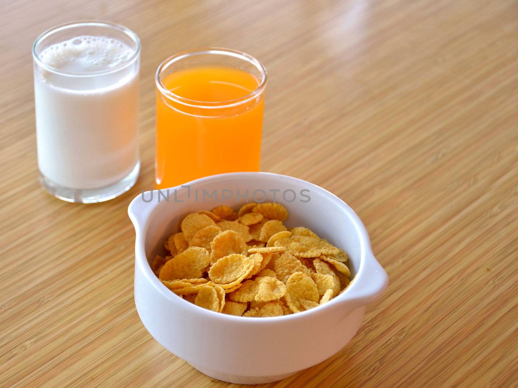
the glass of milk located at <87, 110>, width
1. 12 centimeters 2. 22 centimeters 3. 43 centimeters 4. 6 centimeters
4.
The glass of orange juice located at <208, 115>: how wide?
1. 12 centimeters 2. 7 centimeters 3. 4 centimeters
2.
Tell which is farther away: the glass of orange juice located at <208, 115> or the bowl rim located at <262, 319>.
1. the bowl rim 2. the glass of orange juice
2.
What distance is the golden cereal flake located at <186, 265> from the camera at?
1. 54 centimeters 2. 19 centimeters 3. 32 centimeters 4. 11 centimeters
1.
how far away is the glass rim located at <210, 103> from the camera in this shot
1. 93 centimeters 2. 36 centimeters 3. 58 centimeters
3.
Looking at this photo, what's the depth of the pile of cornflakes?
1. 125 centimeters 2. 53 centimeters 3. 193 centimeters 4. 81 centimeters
2.
